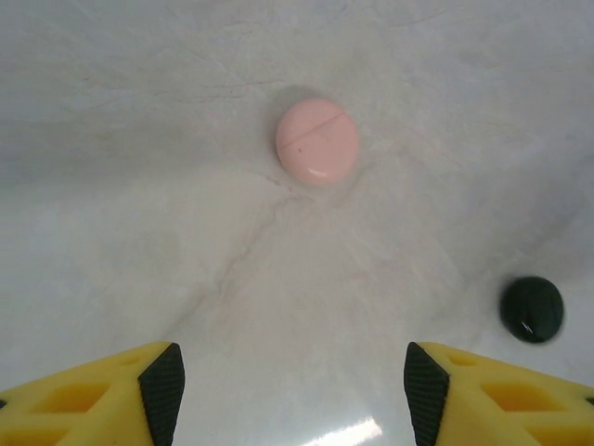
Point x=115, y=123 is how far from the camera? around 18.4 cm
Point x=358, y=51 is how far from the camera? around 24.1 cm
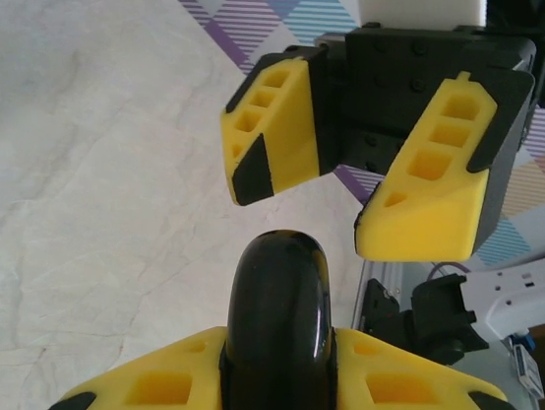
Point x=212, y=251 is how far from the camera? around 40.9 cm
Point x=492, y=328 is how far from the camera? around 39.9 cm
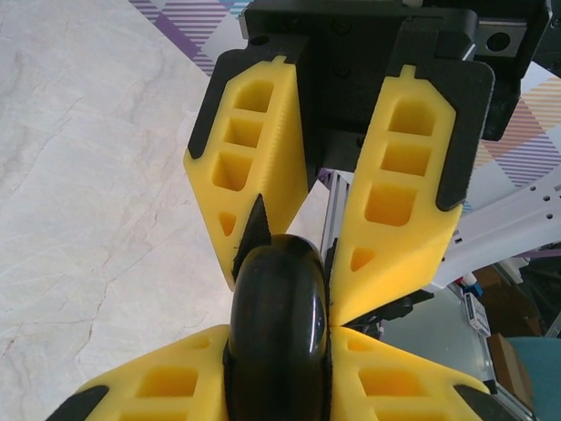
Point x=490, y=138 is how far from the camera? around 12.4 cm
Point x=209, y=382 is how far from the camera? around 6.3 cm
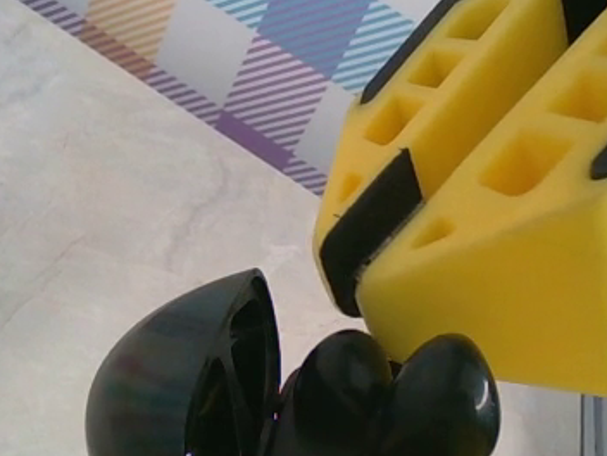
Point x=116, y=258 is how far from the camera? around 45.4 cm
Point x=311, y=171 is how far from the camera? around 72.3 cm
